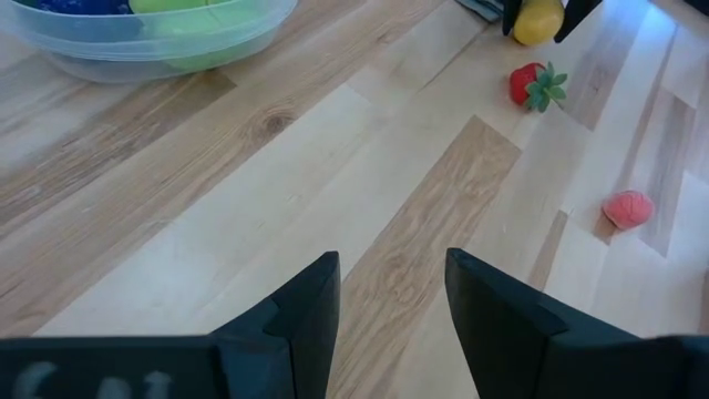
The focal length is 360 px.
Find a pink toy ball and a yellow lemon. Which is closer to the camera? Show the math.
Pink toy ball: pixel (628, 206), depth ≈ 25.4 cm
Yellow lemon: pixel (540, 18), depth ≈ 30.1 cm
Compare the depths: 25.4 < 30.1
Closer to the camera: pink toy ball
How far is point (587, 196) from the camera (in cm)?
27.1
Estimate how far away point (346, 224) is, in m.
0.208
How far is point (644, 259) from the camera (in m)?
0.256
